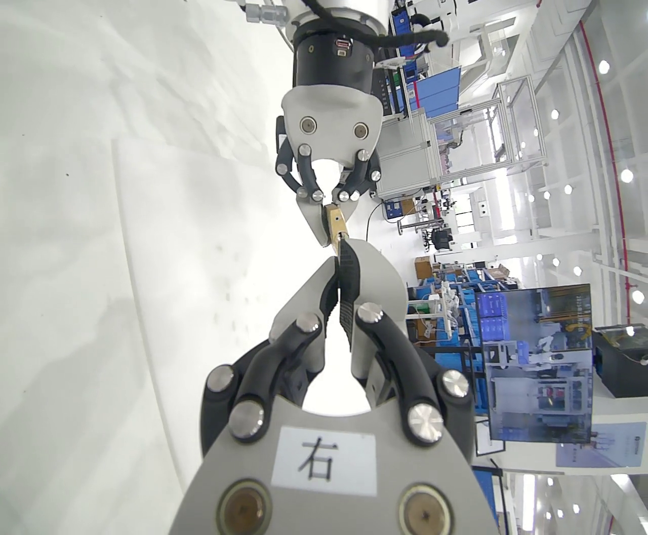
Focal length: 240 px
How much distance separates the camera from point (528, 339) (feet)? 5.5 ft
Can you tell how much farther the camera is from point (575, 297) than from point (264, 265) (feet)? 4.0 ft
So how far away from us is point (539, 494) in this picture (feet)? 12.0 ft
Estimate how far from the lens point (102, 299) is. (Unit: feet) 0.5 ft
